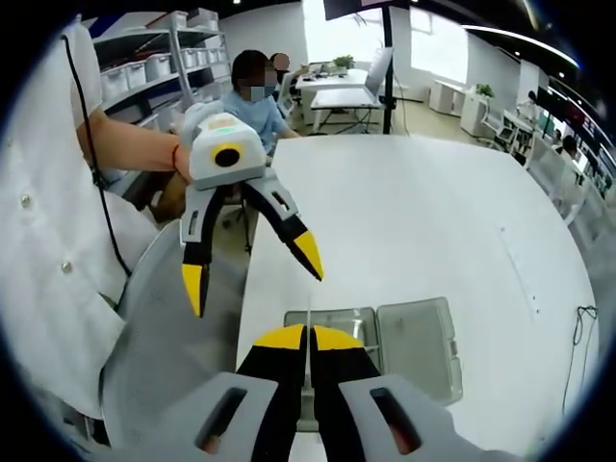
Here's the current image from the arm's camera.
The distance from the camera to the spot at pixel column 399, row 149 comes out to 57.6 centimeters.
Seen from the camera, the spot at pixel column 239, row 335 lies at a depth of 27.0 centimeters.
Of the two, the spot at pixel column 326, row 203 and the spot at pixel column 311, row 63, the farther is the spot at pixel column 311, row 63.
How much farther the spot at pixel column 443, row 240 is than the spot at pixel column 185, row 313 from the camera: 10.4 centimeters.
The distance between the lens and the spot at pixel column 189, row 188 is 18.4 centimeters.
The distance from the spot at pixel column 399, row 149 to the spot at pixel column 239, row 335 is 66.5 centimeters.
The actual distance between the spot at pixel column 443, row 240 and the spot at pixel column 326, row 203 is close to 25.9 centimeters.
